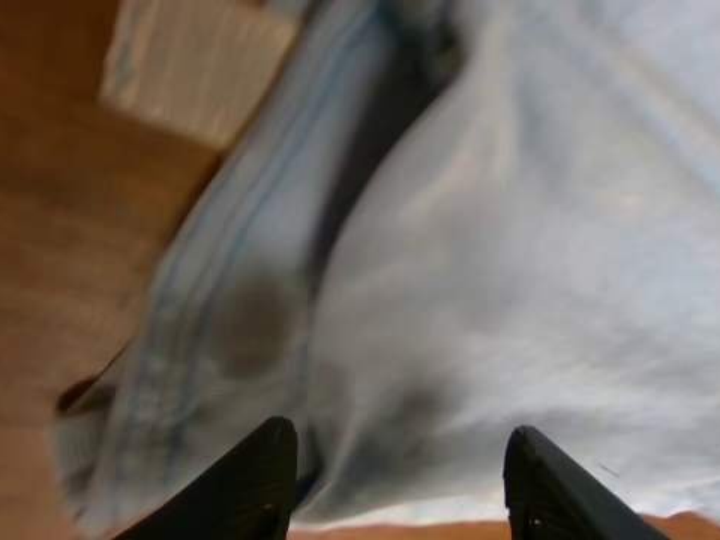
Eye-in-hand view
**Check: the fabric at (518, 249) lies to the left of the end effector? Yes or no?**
no

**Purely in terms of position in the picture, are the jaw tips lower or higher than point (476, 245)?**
lower

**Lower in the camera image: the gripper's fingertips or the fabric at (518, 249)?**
the gripper's fingertips

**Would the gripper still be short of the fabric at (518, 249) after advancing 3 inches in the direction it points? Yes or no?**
no

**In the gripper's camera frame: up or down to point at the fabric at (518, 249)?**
up

